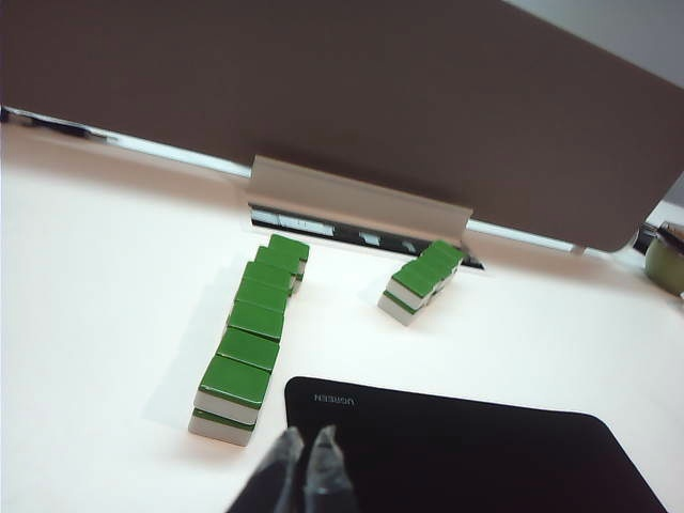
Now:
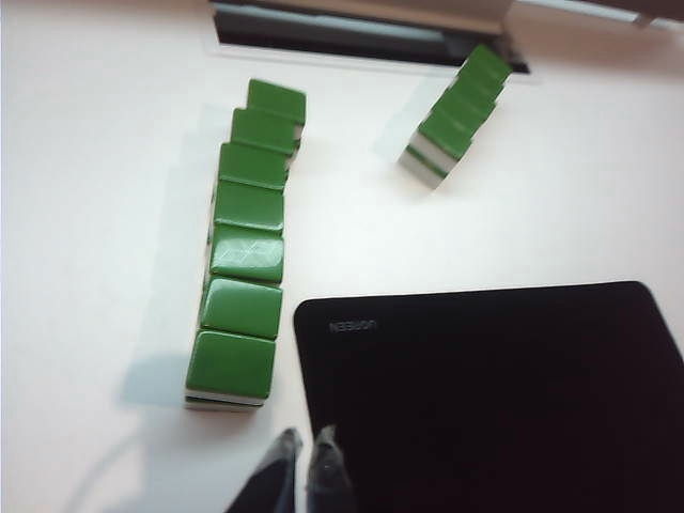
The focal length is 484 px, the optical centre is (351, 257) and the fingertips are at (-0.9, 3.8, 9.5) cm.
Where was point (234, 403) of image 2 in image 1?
[233, 421]
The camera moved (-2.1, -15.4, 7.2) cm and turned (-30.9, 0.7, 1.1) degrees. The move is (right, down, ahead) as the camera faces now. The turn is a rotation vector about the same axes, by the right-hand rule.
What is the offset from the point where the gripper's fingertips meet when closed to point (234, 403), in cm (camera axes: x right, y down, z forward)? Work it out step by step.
In image 1: (233, 421)
Lens distortion: small
Corrected for the turn = (233, 421) rotated by (30.9, -0.7, -1.1) degrees = (231, 155)
Disparity in y = 155 - 403 = -248 px
Pixels from centre = 155 - 257 = -102 px
Depth = (focal length × move down - pixels from centre × move ahead) / disparity = (484 × (-15.4) - (-102) × 7.2) / (-248) = (-7453.6 - (-734.4)) / (-248) = -6719.2 / (-248) = 27.1 cm
Right of the camera = (x - centre x) × depth / focal length = (234 - 351) × 27.1 / 484 = -6.6 cm
Down from the camera = (y - centre y) × depth / focal length = (403 - 257) × 27.1 / 484 = 8.2 cm
From the fingertips = (right, down, depth) - fingertips = (-6.6, 8.2, 27.1) - (-0.9, 3.8, 9.5) = (-5.7, 4.4, 17.6) cm
Would the fingertips close on that exact spot? no
